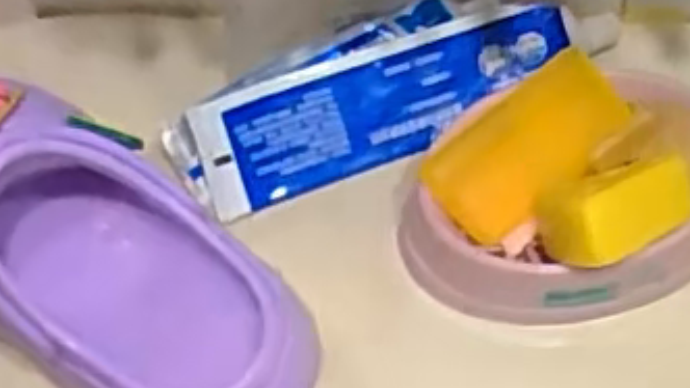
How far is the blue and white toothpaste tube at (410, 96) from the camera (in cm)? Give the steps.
Edges: (184, 183), (565, 9)
Real size ≈ 19.8 cm
Apparent size = √((565 - 184)² + (183 - 9)²) = 419 px
Focal length ≈ 1180 px
Depth = focal length · real size / apparent size = 1180 · 19.8 / 419 = 55.8 cm
